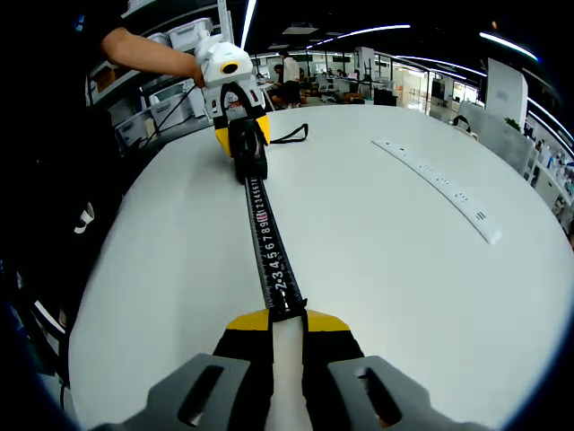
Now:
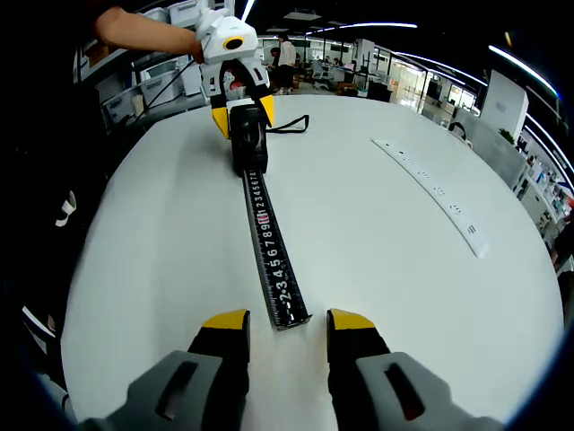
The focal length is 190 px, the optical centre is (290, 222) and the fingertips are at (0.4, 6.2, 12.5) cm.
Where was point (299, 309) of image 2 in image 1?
[295, 297]
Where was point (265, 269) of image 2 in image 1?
[261, 261]
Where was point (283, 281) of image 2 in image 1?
[279, 271]
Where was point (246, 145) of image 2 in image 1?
[245, 153]
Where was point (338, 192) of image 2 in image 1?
[337, 190]
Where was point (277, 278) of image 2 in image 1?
[273, 269]
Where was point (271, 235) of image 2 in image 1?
[269, 231]
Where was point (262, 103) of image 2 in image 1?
[258, 123]
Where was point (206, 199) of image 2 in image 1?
[212, 206]
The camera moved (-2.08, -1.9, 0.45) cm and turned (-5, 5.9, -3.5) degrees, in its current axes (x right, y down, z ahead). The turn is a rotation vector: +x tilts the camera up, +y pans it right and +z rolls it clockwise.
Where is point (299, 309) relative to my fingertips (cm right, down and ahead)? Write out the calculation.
Match in image 1: (295, 297)
Lens distortion: small
Without the rotation = (295, 297) rotated by (5, -5.9, 3.5) degrees = (272, 278)
Parallax in y = 278 − 309 = -31 px
Pixels from centre = 278 − 222 = 56 px
Depth = (focal length × move down − pixels from centre × move ahead) ÷ parallax = (190 × (-1.9) − 56 × 0.45) ÷ (-31) = (-361 − 25.2) ÷ (-31) = -386.2 ÷ (-31) = 12.5 cm
Right of the camera ≈ 0.7 cm
Down from the camera ≈ 6.2 cm
From the fingertips = (right, down, depth) − fingertips = (0.7, 6.2, 12.5) − (0.4, 6.2, 12.5) = (0.3, 0.0, 0.0) cm
Between the fingers? yes
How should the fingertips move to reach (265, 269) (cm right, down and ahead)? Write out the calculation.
Match in image 1: (261, 261)
Lens distortion: small
Without the rotation = (261, 261) rotated by (5, -5.9, 3.5) degrees = (239, 242)
Parallax in y = 242 − 269 = -27 px
Pixels from centre = 242 − 222 = 20 px
Depth = (focal length × move down − pixels from centre × move ahead) ÷ parallax = (190 × (-1.9) − 20 × 0.45) ÷ (-27) = (-361 − 9) ÷ (-27) = -370 ÷ (-27) = 13.7 cm
Right of the camera = (x − centre x) × depth ÷ focal length = (265 − 290) × 13.7 ÷ 190 = -1.8 cm
Down from the camera = (y − centre y) × depth ÷ focal length = (269 − 222) × 13.7 ÷ 190 = 3.4 cm
From the fingertips = (right, down, depth) − fingertips = (-1.8, 3.4, 13.7) − (0.4, 6.2, 12.5) = (-2.2, -2.8, 1.2) cm
Between the fingers? no
